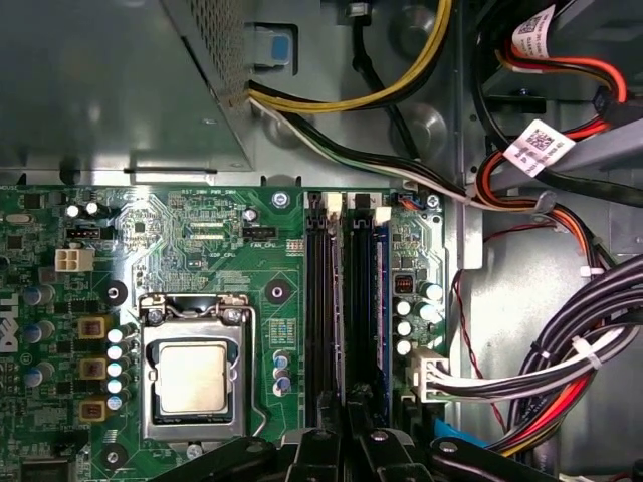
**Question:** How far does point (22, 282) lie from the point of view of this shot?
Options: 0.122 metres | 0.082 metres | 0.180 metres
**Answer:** 0.180 metres

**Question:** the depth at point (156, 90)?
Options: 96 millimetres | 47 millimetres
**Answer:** 96 millimetres

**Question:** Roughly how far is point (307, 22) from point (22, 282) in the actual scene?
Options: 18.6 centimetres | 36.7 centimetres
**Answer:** 18.6 centimetres

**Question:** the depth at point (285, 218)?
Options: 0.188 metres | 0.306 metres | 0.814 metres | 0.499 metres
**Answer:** 0.188 metres

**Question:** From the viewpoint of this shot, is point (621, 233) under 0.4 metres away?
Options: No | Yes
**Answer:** Yes

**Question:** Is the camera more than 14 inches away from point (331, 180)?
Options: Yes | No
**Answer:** No

